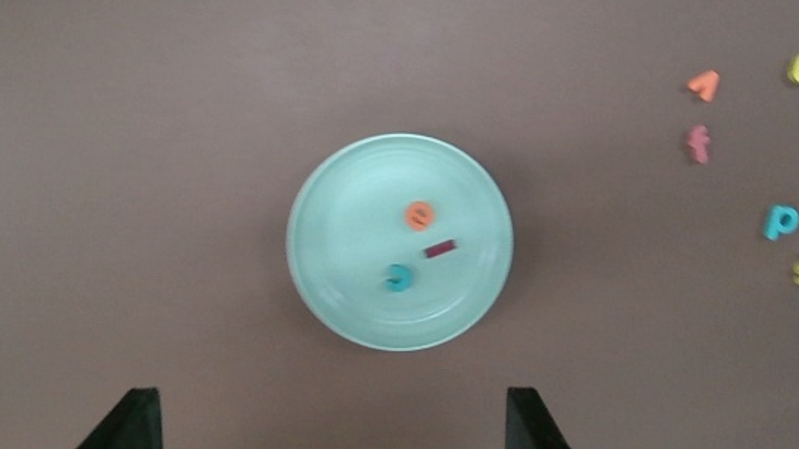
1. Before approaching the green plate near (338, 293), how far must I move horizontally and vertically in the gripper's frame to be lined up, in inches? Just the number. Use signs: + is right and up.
-1, -3
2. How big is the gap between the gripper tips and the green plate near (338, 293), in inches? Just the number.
15
